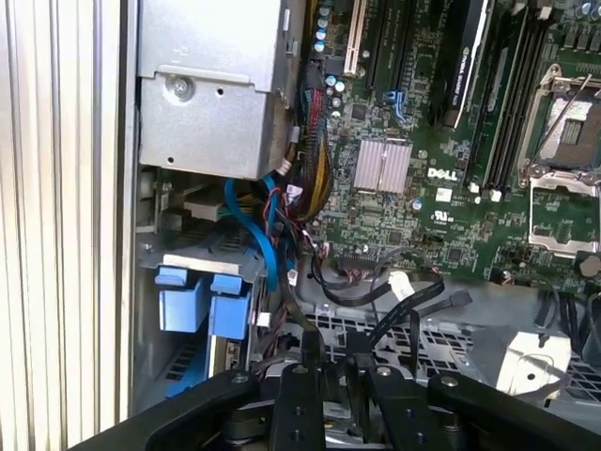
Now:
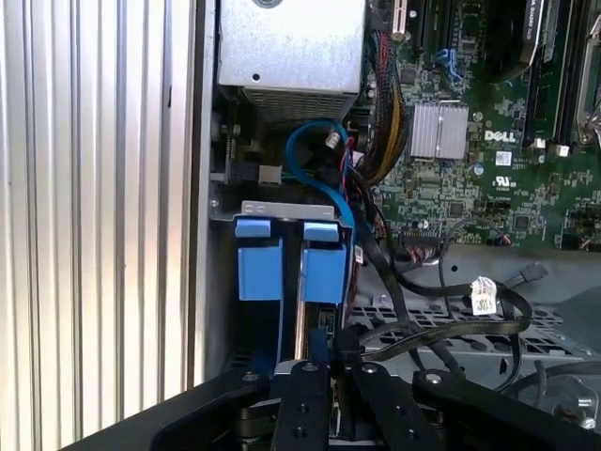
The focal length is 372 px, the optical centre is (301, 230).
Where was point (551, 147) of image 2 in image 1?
[485, 191]
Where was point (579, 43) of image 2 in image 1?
[527, 93]
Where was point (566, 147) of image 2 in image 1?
[499, 193]
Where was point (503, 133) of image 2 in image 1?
[446, 172]
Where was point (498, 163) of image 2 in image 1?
[438, 198]
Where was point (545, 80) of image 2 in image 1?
[486, 128]
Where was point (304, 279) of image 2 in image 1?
[212, 319]
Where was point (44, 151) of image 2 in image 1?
[28, 151]
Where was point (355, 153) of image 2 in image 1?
[294, 189]
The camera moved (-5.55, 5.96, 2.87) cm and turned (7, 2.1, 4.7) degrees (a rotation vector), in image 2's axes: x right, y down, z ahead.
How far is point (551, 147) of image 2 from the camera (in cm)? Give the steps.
In image 1: (485, 191)
Lens distortion: small
Without the rotation = (485, 191) rotated by (-7, -2.1, -4.7) degrees = (465, 223)
Disparity in x = 465 - 551 = -86 px
Pixels from centre = 465 - 301 = 164 px
Depth = (focal length · move right - pixels from centre · move ahead) / disparity = (372 · (-5.55) - 164 · 2.87) / (-86) = (-2064.6 - 470.68) / (-86) = -2535.28 / (-86) = 29.5 cm
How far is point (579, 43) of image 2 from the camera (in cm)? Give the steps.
In image 1: (527, 93)
Lens distortion: small
Without the rotation = (527, 93) rotated by (-7, -2.1, -4.7) degrees = (491, 129)
Disparity in x = 491 - 579 = -88 px
Pixels from centre = 491 - 301 = 190 px
Depth = (focal length · move right - pixels from centre · move ahead) / disparity = (372 · (-5.55) - 190 · 2.87) / (-88) = (-2064.6 - 545.3) / (-88) = -2609.9 / (-88) = 29.7 cm
